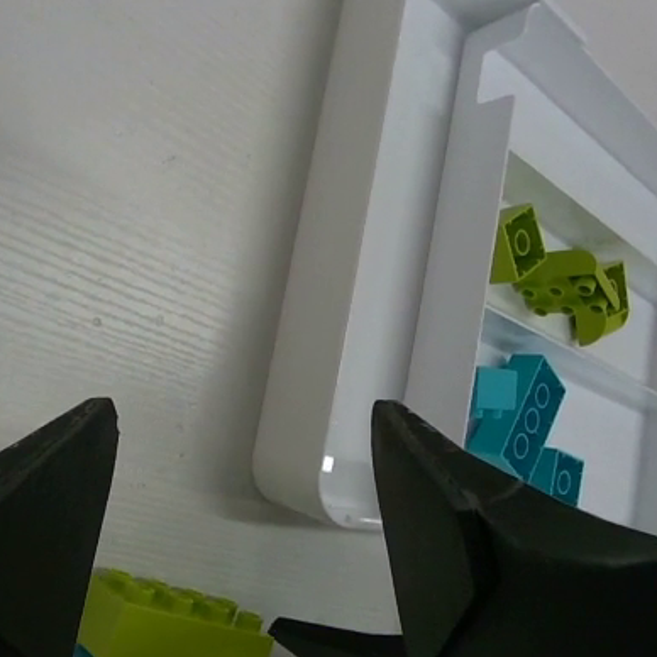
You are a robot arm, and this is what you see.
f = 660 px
[INFO] sideways move to the lime green brick at (144,627): left: 35 mm
[INFO] the white tray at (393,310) lateral offset from jaws: right: 61 mm
[INFO] lateral gap from the gripper to the teal-blue brick at (508,442): right: 123 mm
[INFO] axial distance tip to the white tray: 128 mm
